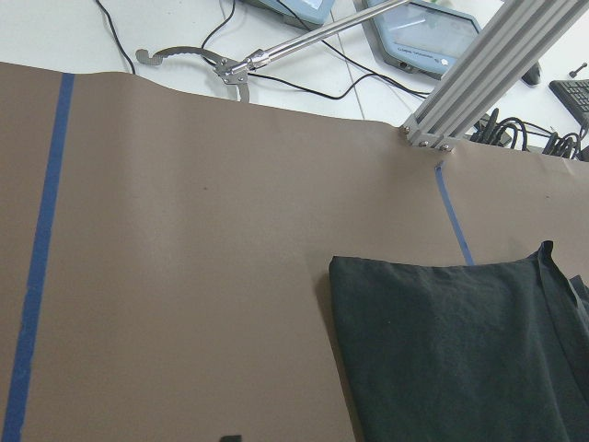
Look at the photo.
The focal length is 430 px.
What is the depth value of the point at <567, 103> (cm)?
It's about 99.1 cm away.
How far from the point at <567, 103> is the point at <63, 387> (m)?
They're about 1.129 m apart.
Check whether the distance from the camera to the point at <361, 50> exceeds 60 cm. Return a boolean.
true
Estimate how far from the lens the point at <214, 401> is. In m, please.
About 0.295 m from the camera.
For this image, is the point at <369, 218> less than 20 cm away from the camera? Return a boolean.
false
